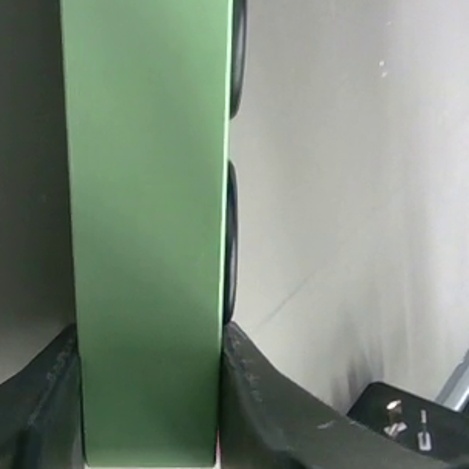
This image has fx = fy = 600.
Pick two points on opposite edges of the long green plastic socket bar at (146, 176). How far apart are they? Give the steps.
Actual span ≈ 2.8 cm
Edge pixels: (70, 176), (224, 176)
Apparent span = 224 - 70 = 154 px
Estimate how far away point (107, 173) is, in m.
0.108
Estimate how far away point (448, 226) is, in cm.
33.1
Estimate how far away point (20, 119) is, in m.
0.133
